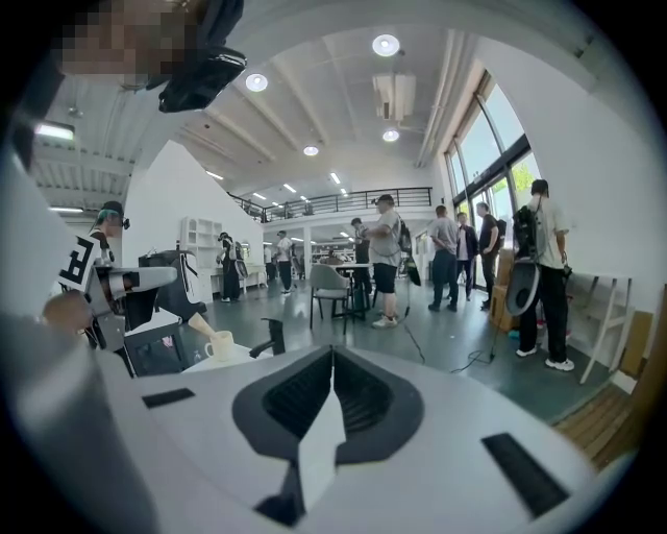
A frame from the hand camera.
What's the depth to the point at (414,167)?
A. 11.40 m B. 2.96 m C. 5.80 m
C
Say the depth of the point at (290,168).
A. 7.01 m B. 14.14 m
A
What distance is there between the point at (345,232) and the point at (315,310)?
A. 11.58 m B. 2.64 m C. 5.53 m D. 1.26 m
C
